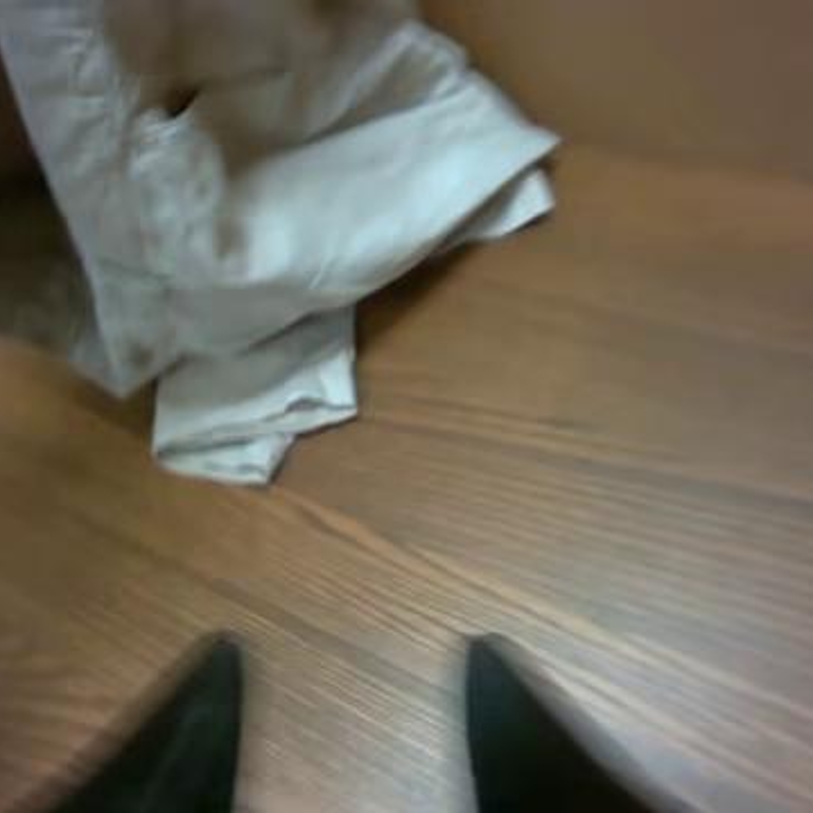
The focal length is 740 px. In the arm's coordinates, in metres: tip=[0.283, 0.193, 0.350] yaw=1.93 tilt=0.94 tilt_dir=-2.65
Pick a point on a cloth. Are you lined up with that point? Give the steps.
Cloth: at (258, 202)
Spot straight below the gripper: (467, 774)
Gap right in the picture: about -0.107 m
Gap up in the picture: about 0.331 m
Picture right, in the arm's axes = (cos(yaw), sin(yaw)) = (cos(1.93), sin(1.93)) = (-0.352, 0.936)
Picture up, in the arm's axes = (-sin(yaw), cos(yaw)) = (-0.936, -0.352)
Move = gap right * picture right + gap up * picture up = -0.107 * (-0.352, 0.936) + 0.331 * (-0.936, -0.352) = (-0.272, -0.217) m
New position = tip + move = (0.283, 0.193) + (-0.272, -0.217) = (0.011, -0.024) m
Distance to move = sqrt((-0.272)^2 + (-0.217)^2) = 0.348 m
Lined up (within 0.02 m)? 0.348 >= 0.02, so no
